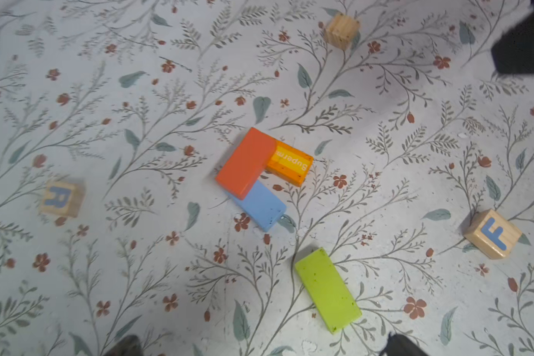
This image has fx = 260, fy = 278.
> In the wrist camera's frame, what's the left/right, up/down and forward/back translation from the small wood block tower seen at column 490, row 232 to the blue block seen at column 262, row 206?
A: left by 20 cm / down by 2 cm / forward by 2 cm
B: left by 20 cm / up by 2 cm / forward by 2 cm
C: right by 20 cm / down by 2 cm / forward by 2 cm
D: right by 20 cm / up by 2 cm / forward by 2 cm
B
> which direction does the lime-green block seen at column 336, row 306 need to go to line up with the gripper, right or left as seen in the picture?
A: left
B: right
A
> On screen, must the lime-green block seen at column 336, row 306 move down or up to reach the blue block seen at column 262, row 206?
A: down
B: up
B
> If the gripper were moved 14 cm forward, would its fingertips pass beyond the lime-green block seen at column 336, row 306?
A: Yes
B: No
A
